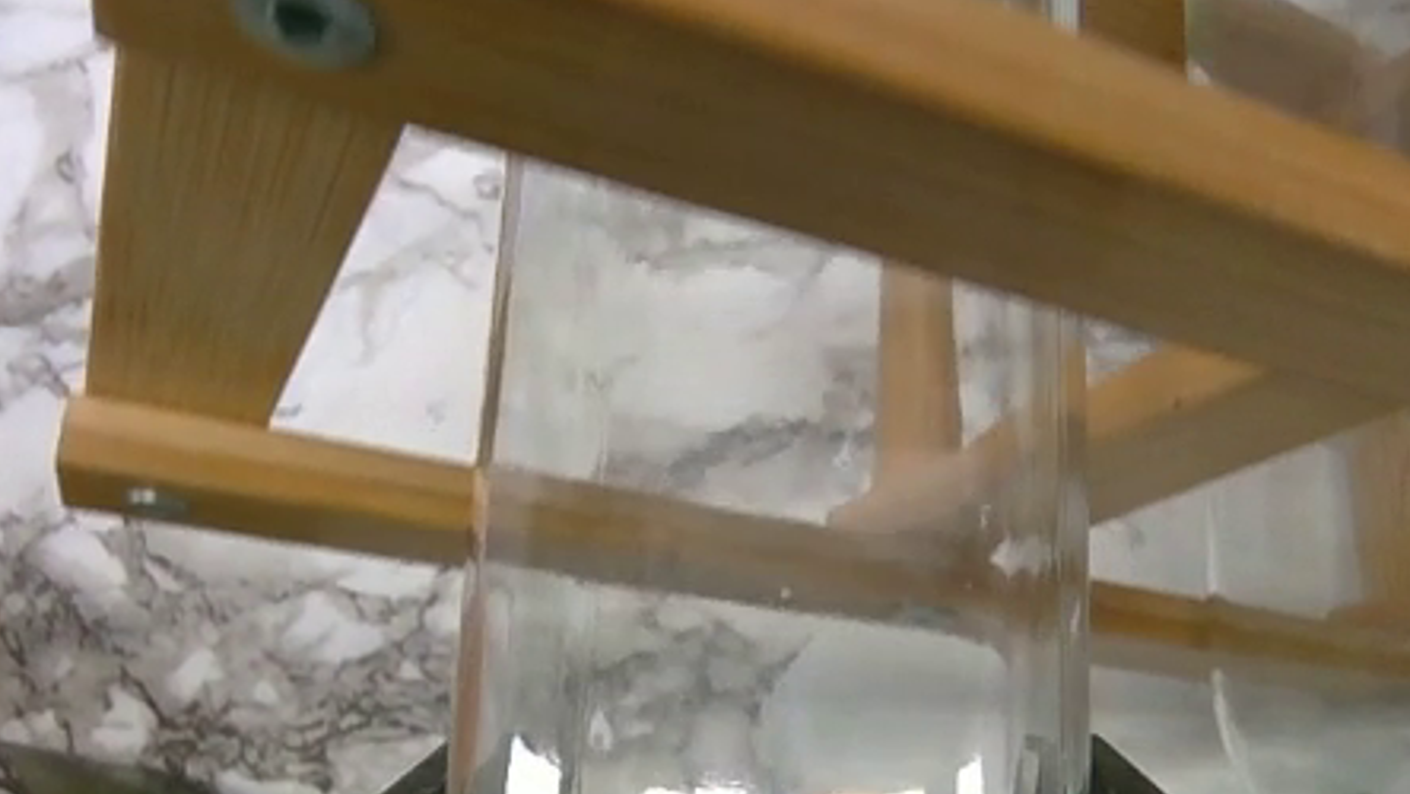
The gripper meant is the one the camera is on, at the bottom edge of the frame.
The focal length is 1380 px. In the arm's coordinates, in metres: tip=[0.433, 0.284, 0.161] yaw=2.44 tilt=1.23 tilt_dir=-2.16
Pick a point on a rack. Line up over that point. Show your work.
Rack: at (639, 33)
Going straight down, the gripper lands at: (791, 764)
Offset right in the image ≈ 0.020 m (measured parallel to the ground, though from here the point appears left of the landing spot)
Offset up in the image ≈ 0.022 m
Image right, in the arm's axes = (cos(yaw), sin(yaw)) = (cos(2.44), sin(2.44)) = (-0.764, 0.645)
Image up, in the arm's axes = (-sin(yaw), cos(yaw)) = (-0.645, -0.764)
Move = offset right × image right + offset up × image up = 0.020 × (-0.764, 0.645) + 0.022 × (-0.645, -0.764) = (-0.029, -0.004) m
New position = tip + move = (0.433, 0.284) + (-0.029, -0.004) = (0.404, 0.280) m
Length of the move = √((-0.029)² + (-0.004)²) = 0.029 m
Lined up before the move (within 0.02 m)? 0.029 ≥ 0.02, so no
